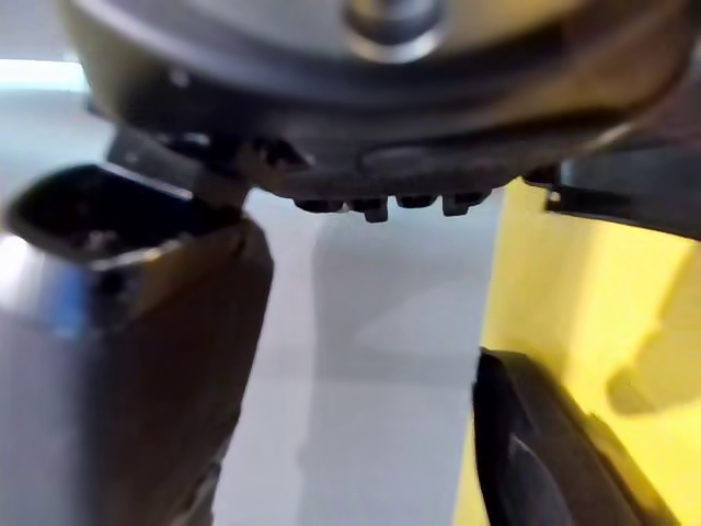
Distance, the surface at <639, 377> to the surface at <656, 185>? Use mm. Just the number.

79

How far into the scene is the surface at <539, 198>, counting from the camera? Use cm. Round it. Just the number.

23

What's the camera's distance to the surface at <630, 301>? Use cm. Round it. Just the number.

14

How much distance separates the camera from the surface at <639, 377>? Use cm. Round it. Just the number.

13

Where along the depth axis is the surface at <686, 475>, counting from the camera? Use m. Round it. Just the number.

0.11

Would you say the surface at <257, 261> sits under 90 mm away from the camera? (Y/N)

Y.

